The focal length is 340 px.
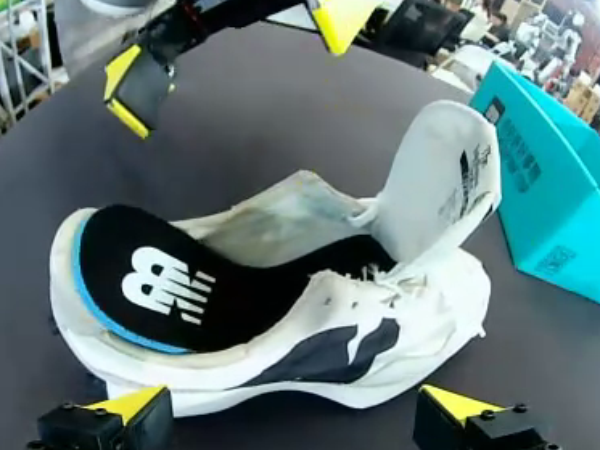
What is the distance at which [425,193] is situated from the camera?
0.146 metres

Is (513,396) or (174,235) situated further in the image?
(513,396)

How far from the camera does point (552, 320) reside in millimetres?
296

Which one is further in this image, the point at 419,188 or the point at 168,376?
the point at 419,188

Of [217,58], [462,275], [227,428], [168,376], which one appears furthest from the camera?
[217,58]

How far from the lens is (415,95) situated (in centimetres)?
58.9

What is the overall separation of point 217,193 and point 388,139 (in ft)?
0.834

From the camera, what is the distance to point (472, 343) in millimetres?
253

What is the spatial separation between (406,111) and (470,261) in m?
0.363

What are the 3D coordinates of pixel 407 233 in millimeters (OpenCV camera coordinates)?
(52, 3, 158)

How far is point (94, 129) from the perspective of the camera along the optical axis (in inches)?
12.89

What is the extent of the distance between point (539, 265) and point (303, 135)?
0.318m

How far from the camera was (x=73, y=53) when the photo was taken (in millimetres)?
741

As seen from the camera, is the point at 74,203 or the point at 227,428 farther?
the point at 74,203

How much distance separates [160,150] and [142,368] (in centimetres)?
25.9

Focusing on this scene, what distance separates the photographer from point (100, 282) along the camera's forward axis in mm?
99

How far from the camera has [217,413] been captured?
177 mm

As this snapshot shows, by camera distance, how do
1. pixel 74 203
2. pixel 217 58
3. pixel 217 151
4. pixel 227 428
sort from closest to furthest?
pixel 227 428 < pixel 74 203 < pixel 217 151 < pixel 217 58

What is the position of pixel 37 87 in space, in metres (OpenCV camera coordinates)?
(-1.548, -0.894, 1.461)

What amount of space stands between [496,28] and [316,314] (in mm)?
5524

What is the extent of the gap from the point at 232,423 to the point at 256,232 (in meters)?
0.117

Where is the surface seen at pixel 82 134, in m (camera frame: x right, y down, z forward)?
(-0.244, -0.111, 0.319)

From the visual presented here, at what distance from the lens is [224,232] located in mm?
170
